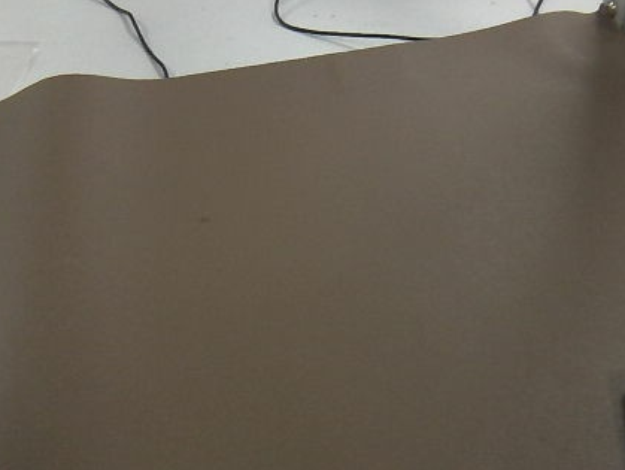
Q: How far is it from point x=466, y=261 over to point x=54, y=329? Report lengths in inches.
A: 7.0
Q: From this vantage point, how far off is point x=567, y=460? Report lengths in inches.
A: 9.5
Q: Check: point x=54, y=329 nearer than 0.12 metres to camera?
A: nope
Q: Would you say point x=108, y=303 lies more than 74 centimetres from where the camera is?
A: nope
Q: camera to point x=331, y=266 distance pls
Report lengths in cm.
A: 30.7
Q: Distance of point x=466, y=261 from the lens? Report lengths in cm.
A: 30.3
